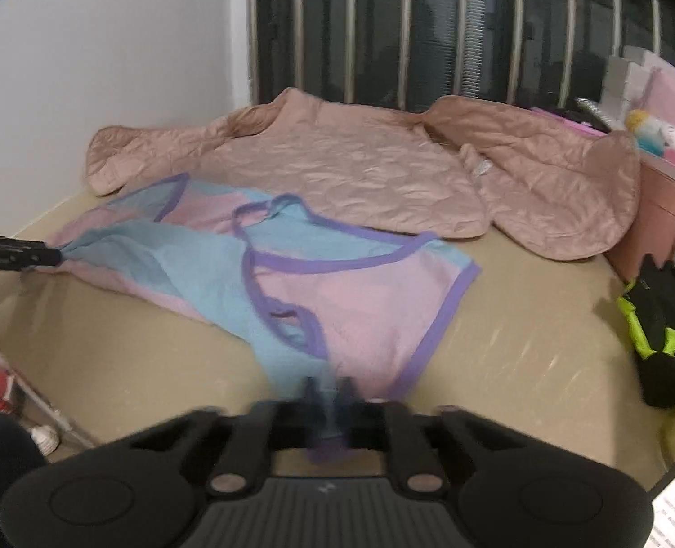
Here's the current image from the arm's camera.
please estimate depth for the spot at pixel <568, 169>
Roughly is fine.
41 cm
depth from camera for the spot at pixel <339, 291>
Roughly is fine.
24 cm
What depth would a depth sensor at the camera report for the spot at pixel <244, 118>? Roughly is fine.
67 cm
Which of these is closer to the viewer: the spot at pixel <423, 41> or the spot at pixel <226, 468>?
the spot at pixel <226, 468>
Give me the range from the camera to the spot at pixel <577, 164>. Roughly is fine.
39 cm
